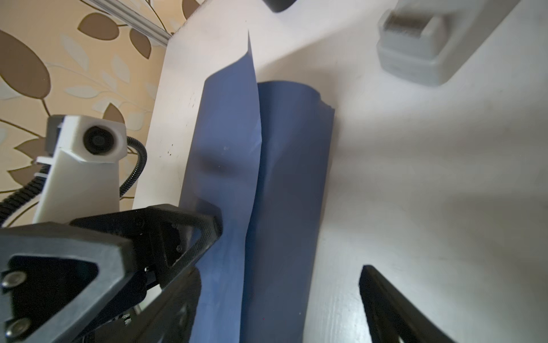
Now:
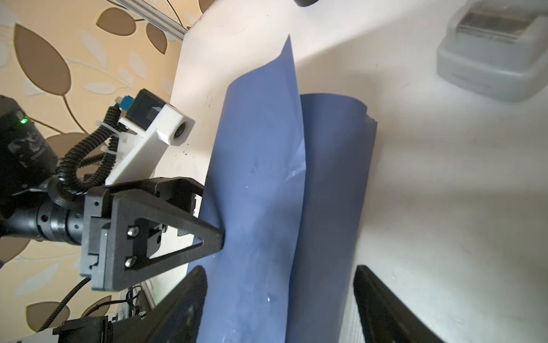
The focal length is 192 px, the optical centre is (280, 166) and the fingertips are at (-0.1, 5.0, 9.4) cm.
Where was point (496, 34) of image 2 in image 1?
[409, 30]
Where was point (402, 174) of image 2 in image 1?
[355, 156]
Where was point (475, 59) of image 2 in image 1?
[400, 52]
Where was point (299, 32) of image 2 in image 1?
[272, 35]
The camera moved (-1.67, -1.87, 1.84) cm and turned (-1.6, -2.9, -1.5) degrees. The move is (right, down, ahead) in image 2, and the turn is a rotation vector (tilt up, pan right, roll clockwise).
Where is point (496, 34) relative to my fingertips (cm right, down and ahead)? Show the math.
Match in image 1: (409, 30)
Lens distortion: small
With the camera's turn undone = (409, 30) rotated by (1.6, 2.9, 1.5) degrees = (430, 20)
Shift in x = 430 - 496 = -66 px
Pixels from centre = 430 - 280 = 150 px
Depth = (focal length × move right - pixels from centre × move ahead) / shift = (192 × (-1.67) - 150 × 1.84) / (-66) = (-320.64 - 276) / (-66) = -596.64 / (-66) = 9.0 cm
Right of the camera ≈ 10.2 cm
Down from the camera ≈ -5.9 cm
Offset = (right, down, depth) - fingertips = (10.2, -5.9, 9.0) - (-0.1, 5.0, 9.4) = (10.3, -10.9, -0.4) cm
Would the fingertips close on that exact spot? no
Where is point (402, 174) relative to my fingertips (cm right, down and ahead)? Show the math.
Match in image 1: (355, 156)
Lens distortion: small
With the camera's turn undone = (355, 156) rotated by (1.6, 2.9, 1.5) degrees = (367, 152)
Shift in x = 367 - 402 = -35 px
Pixels from centre = 367 - 280 = 87 px
Depth = (focal length × move right - pixels from centre × move ahead) / shift = (192 × (-1.67) - 87 × 1.84) / (-35) = (-320.64 - 160.08) / (-35) = -480.72 / (-35) = 13.7 cm
Right of the camera = (x - centre x) × depth / focal length = (402 - 280) × 13.7 / 192 = 8.7 cm
Down from the camera = (y - centre y) × depth / focal length = (174 - 166) × 13.7 / 192 = 0.6 cm
Offset = (right, down, depth) - fingertips = (8.7, 0.6, 13.7) - (-0.1, 5.0, 9.4) = (8.8, -4.4, 4.3) cm
Would the fingertips close on that exact spot? no
